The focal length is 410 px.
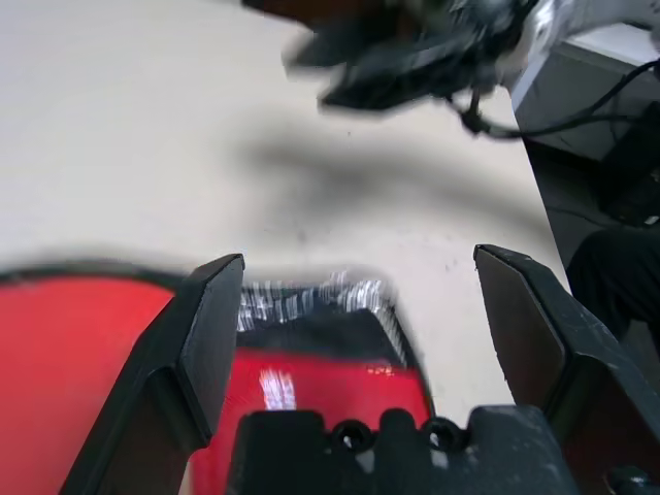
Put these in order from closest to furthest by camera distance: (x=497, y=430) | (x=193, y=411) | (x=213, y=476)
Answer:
(x=497, y=430) → (x=193, y=411) → (x=213, y=476)

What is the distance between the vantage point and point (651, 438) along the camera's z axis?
0.062 metres

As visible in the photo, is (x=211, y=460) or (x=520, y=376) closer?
(x=520, y=376)

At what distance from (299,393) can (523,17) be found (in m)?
0.240

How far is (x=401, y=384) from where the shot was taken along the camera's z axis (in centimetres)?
24.2

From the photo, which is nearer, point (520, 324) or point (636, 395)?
point (636, 395)

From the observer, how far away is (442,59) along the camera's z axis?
8.45 inches

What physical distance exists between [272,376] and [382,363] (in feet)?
0.224

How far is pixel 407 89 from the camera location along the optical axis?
21.9cm

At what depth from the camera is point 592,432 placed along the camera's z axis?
2.96 inches

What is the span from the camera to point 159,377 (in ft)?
0.254

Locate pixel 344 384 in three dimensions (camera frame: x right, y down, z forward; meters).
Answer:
(0.008, 0.077, 0.232)

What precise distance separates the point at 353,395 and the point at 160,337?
16.4 centimetres

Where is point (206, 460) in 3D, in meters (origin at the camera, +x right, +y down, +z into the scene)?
(-0.057, 0.097, 0.185)

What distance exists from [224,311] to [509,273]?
76 millimetres

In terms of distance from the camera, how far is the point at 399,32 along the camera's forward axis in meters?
0.243

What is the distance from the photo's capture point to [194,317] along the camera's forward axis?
0.091m

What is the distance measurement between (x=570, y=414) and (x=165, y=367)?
0.080 meters

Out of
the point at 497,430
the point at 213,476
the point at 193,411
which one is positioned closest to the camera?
the point at 497,430

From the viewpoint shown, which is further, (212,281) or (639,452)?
(212,281)

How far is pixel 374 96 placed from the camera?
21.7 cm

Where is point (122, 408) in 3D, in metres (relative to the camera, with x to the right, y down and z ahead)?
(-0.036, 0.027, 0.069)
